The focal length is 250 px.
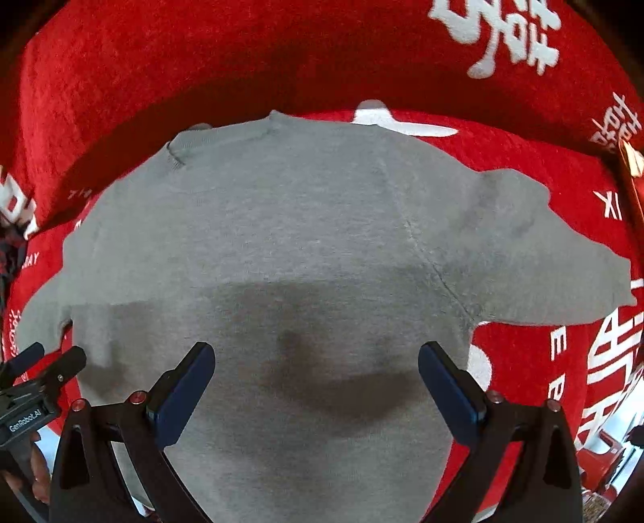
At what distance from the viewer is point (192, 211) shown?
0.211 metres

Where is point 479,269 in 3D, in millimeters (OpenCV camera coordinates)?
(129, -4, 166)

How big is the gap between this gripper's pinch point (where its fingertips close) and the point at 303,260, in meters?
0.074

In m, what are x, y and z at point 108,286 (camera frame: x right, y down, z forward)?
(-0.219, 0.012, 0.196)

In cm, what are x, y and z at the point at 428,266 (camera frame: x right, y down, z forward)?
(8.5, -0.6, 17.4)

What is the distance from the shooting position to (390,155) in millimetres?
200

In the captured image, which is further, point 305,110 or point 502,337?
point 305,110

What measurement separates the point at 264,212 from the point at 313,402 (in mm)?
155

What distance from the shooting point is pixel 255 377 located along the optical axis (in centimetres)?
17.0

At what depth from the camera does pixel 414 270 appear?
175mm

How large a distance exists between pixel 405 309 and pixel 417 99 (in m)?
0.221

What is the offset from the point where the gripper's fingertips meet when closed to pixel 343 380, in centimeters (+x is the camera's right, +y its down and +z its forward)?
(1.8, 3.9, 3.6)

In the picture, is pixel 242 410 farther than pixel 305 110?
No

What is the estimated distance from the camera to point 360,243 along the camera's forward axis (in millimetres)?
185

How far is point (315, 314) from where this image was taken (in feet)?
0.579

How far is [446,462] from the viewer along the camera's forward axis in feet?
0.478

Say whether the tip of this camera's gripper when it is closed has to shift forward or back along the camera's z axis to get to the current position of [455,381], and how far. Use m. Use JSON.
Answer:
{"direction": "back", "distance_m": 0.053}

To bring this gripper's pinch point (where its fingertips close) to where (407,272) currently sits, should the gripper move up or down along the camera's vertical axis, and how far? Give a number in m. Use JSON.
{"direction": "up", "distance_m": 0.038}

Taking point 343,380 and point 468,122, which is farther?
point 468,122

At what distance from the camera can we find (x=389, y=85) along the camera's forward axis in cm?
18.7

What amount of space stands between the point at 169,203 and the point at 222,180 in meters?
0.063

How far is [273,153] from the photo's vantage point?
21.6 cm

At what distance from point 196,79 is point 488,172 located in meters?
0.289

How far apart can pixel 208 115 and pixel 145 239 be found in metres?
0.149

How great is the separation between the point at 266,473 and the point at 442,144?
0.353m
